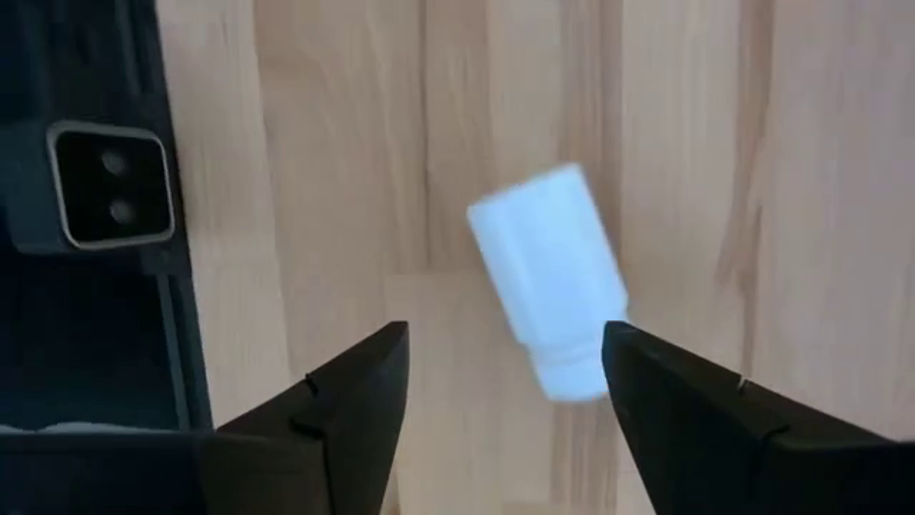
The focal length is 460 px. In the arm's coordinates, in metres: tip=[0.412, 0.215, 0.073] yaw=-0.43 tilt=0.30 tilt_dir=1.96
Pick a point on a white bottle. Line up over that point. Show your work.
White bottle: at (535, 222)
Where the gripper would land: (526, 284)
Offset right in the picture: about 0.003 m
Offset up in the picture: about 0.023 m
Picture right, in the arm's axes = (cos(yaw), sin(yaw)) = (cos(-0.43), sin(-0.43)) = (0.909, -0.417)
Picture up, in the arm's axes = (-sin(yaw), cos(yaw)) = (0.417, 0.909)
Move = offset right * picture right + offset up * picture up = 0.003 * (0.909, -0.417) + 0.023 * (0.417, 0.909) = (0.012, 0.020) m
Target = tip + move = (0.412, 0.215) + (0.012, 0.020) = (0.424, 0.235) m
Distance to move = sqrt(0.012^2 + 0.020^2) = 0.023 m
Lined up before moving (within 0.02 m)? 0.023 >= 0.02, so no
